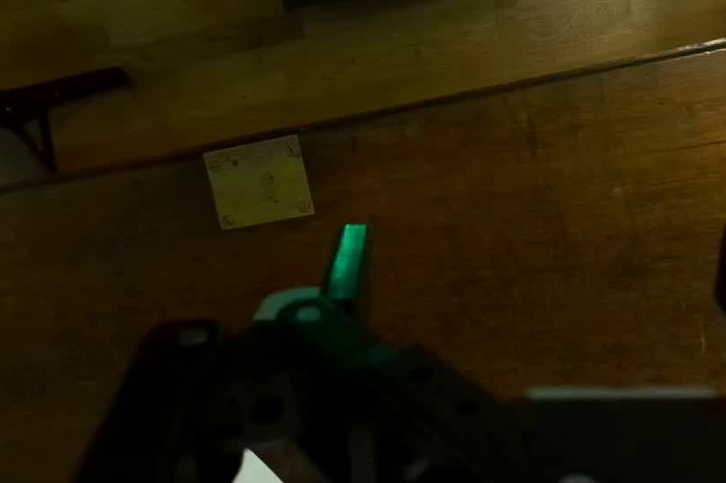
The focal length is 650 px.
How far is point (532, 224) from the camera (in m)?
0.521
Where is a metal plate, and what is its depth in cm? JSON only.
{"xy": [259, 182], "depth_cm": 53.0}
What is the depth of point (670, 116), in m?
0.505
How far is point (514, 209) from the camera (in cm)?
52.0
